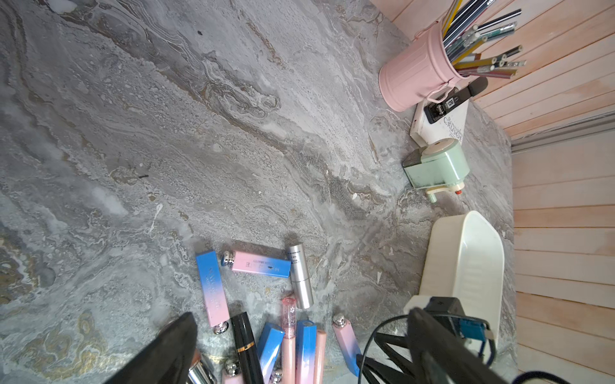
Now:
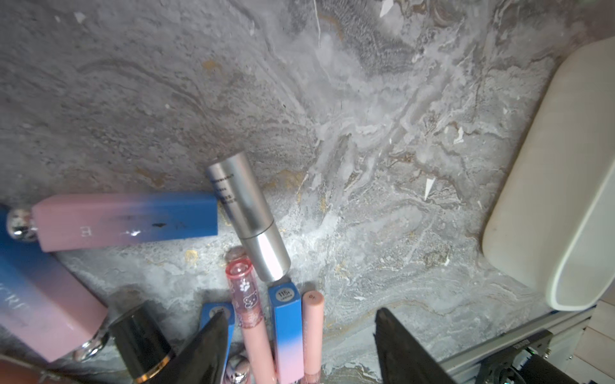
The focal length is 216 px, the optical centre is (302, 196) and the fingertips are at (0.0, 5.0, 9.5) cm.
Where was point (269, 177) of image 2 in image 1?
[306, 257]
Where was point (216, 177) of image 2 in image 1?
[292, 251]
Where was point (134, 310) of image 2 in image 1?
[240, 313]
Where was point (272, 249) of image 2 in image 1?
[306, 291]
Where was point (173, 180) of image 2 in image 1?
[270, 251]
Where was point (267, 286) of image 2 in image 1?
[301, 312]
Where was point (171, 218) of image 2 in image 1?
[274, 265]
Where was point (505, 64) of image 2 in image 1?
[407, 221]
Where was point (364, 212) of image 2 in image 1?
[347, 284]
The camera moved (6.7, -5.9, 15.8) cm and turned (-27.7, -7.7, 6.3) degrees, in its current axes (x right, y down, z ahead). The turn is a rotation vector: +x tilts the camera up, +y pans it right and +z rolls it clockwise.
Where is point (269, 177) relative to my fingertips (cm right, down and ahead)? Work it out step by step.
In image 1: (306, 257)
Lens distortion: small
Corrected for the turn = (306, 257) rotated by (27.7, 7.7, -6.3) degrees = (336, 148)
Disparity in x = 336 − 269 = 67 px
Pixels from centre = 336 − 302 = 34 px
Depth = (focal length × move right − pixels from centre × move ahead) ÷ disparity = (216 × 6.7 − 34 × 15.8) ÷ 67 = (1447.2 − 537.2) ÷ 67 = 910 ÷ 67 = 13.6 cm
Right of the camera = (x − centre x) × depth ÷ focal length = (269 − 302) × 13.6 ÷ 216 = -2.1 cm
Down from the camera = (y − centre y) × depth ÷ focal length = (177 − 196) × 13.6 ÷ 216 = -1.2 cm
From the fingertips = (right, down, depth) − fingertips = (-2.1, -1.2, 13.6) − (0.0, 5.0, 9.5) = (-2.1, -6.2, 4.1) cm
Between the fingers? no
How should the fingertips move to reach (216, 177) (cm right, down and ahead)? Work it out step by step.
In image 1: (292, 251)
Lens distortion: small
Corrected for the turn = (292, 251) rotated by (27.7, 7.7, -6.3) degrees = (322, 144)
Disparity in x = 322 − 216 = 106 px
Pixels from centre = 322 − 302 = 20 px
Depth = (focal length × move right − pixels from centre × move ahead) ÷ disparity = (216 × 6.7 − 20 × 15.8) ÷ 106 = (1447.2 − 316) ÷ 106 = 1131.2 ÷ 106 = 10.7 cm
Right of the camera = (x − centre x) × depth ÷ focal length = (216 − 302) × 10.7 ÷ 216 = -4.3 cm
Down from the camera = (y − centre y) × depth ÷ focal length = (177 − 196) × 10.7 ÷ 216 = -0.9 cm
From the fingertips = (right, down, depth) − fingertips = (-4.3, -0.9, 10.7) − (0.0, 5.0, 9.5) = (-4.3, -5.9, 1.2) cm
Between the fingers? no
